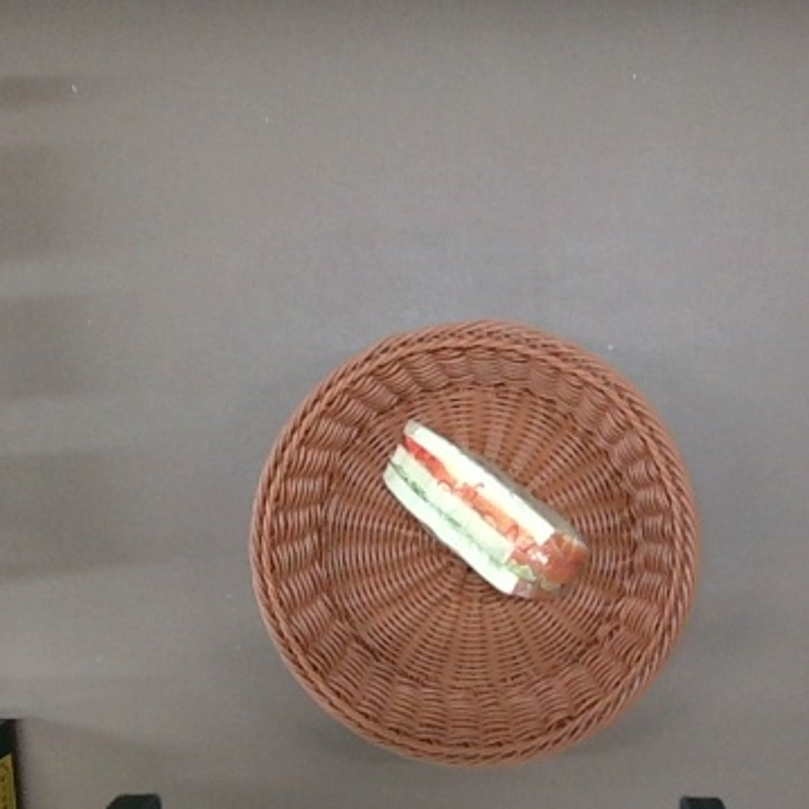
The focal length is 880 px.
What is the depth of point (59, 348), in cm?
61.8
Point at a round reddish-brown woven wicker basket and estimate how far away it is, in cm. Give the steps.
Position in the image: (330, 632)
Edge pixels: (251, 543), (699, 543)
Size in the image = 699 - 251 = 448 px
Actual size ≈ 29.3 cm
Depth = focal length · actual size / size in the image = 880 · 29.3 / 448 = 57.6 cm
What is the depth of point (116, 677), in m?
0.642
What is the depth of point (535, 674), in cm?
62.1
